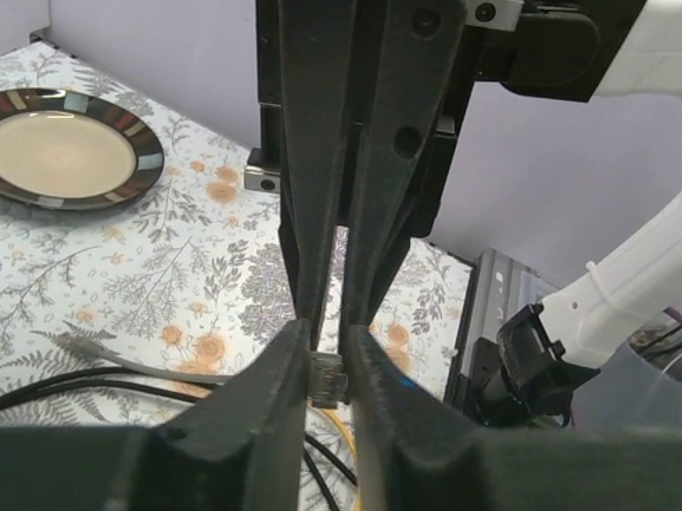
The spot at (97, 42) lies at roughly 80.7 cm from the camera.
The 3D distance between the spot at (81, 32) and the spot at (363, 287) comes to 83.1 cm.
The z-distance from the camera to the spot at (291, 71) is 15.7 cm.
